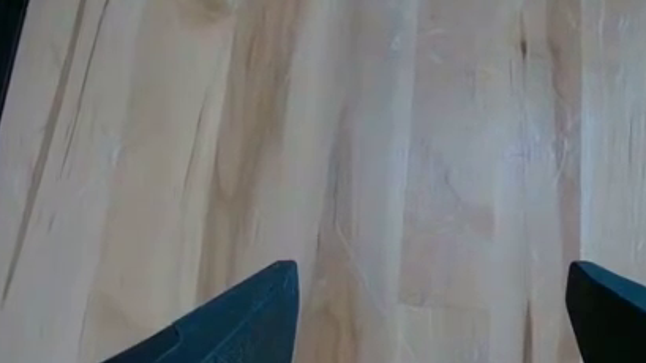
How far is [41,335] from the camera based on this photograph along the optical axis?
0.229 meters

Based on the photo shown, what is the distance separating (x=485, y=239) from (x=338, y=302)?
75mm

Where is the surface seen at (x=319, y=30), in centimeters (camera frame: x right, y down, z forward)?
(-0.1, -7.4, 25.7)

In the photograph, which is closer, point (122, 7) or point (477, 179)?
point (477, 179)

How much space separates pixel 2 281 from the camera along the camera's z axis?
0.767 ft

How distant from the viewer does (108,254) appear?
0.773 feet

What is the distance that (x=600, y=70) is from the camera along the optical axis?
25.1 cm

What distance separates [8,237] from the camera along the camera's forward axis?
238mm

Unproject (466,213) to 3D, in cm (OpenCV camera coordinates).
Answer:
(6.8, 1.5, 23.6)

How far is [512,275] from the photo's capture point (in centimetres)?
23.0

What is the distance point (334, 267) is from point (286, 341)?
0.449ft

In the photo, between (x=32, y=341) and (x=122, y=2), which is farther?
(x=122, y=2)

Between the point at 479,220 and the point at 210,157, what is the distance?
129 millimetres

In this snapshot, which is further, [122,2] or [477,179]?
[122,2]

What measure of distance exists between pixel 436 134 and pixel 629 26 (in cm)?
12.4

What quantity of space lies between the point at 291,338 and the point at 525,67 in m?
0.206

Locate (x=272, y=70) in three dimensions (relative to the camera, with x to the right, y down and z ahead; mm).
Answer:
(-23, -54, 253)

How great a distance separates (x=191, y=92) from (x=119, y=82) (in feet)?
0.110

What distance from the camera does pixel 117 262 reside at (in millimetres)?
235

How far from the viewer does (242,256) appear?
0.234m

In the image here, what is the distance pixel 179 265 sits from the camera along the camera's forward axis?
0.234m
